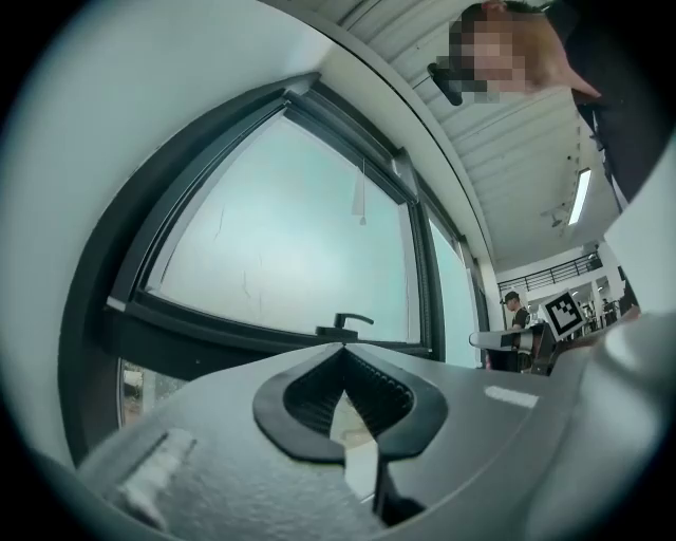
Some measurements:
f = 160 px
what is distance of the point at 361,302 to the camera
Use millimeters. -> 464 millimeters
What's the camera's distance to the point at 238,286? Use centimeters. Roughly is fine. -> 28 centimeters
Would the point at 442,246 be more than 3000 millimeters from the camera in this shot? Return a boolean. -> false
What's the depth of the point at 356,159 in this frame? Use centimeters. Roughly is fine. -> 63 centimeters
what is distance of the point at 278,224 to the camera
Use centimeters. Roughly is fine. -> 37 centimeters
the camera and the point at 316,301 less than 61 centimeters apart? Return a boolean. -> true
